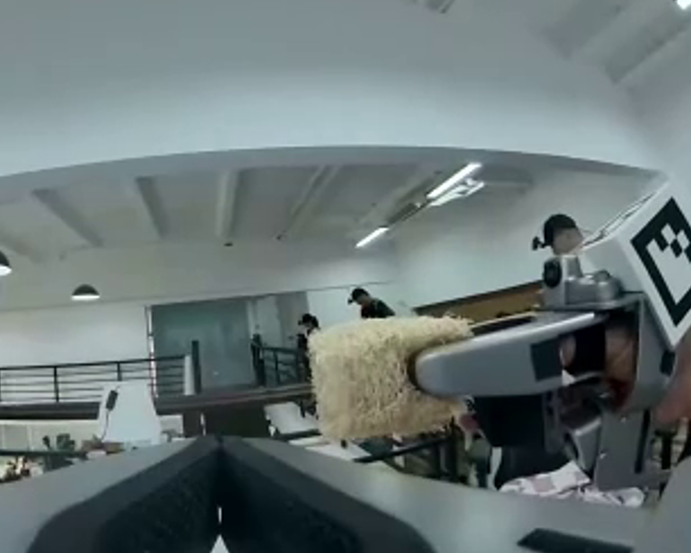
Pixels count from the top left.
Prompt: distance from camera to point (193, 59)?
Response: 1.59 meters

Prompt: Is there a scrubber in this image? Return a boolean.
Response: True

